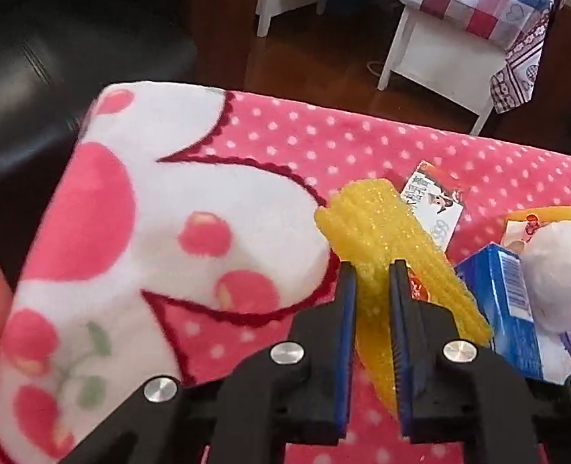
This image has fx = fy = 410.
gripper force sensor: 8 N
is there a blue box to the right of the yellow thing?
yes, there's a blue box just to the right of it.
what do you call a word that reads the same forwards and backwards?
it's called a palindrome.
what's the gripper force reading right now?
8 N
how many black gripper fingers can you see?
two fingers
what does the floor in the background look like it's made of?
it looks like it's made of dark, shiny wood.
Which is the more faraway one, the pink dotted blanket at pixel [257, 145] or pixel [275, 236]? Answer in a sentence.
In terms of distance to the camera, between the pink dotted blanket at pixel [257, 145] and pixel [275, 236] the larger belongs to the pink dotted blanket at pixel [257, 145].
